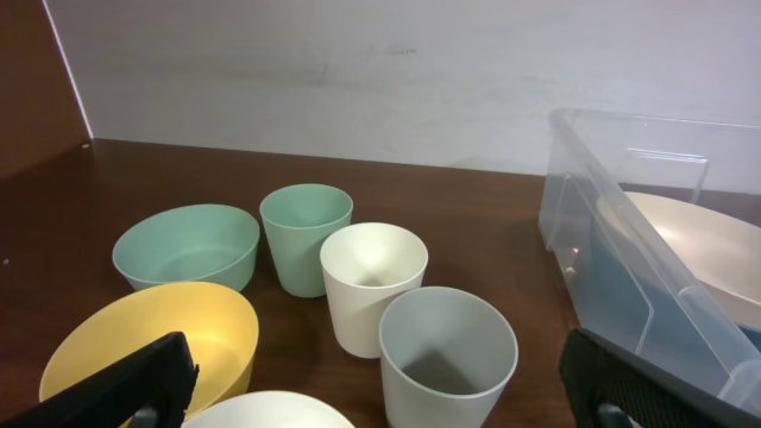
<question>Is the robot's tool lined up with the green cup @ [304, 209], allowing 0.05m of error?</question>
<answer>no</answer>
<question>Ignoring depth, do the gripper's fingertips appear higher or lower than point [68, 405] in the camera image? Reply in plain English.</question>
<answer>The gripper's fingertips are higher in the camera image.</answer>
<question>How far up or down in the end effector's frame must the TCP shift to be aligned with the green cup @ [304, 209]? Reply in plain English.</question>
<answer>You'd move 0.087m down.</answer>
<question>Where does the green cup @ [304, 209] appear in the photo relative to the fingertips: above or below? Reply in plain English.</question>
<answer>In the photo, the green cup @ [304, 209] is above the fingertips.</answer>
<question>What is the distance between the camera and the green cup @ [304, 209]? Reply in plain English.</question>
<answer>That's 0.372m.</answer>
